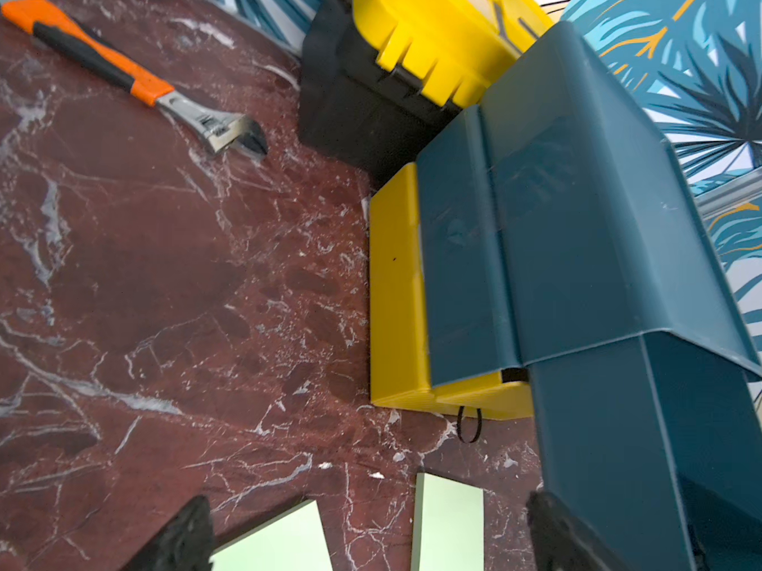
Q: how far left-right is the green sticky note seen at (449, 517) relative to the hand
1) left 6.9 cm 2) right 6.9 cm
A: 2
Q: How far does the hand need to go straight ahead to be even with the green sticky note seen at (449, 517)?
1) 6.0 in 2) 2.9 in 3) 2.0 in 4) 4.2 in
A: 1
